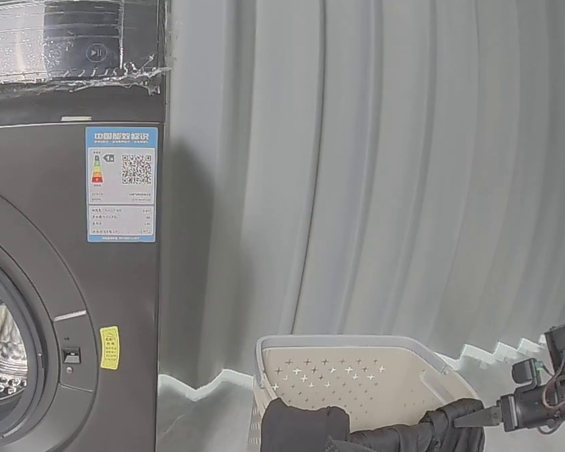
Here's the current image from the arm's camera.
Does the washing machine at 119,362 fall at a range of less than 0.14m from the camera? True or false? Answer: False.
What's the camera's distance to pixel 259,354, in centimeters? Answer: 62.3
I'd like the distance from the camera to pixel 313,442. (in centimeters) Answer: 43.8
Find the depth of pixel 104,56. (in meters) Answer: 0.267
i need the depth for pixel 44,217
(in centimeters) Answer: 27.9
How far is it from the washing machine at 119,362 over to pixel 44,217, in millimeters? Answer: 182
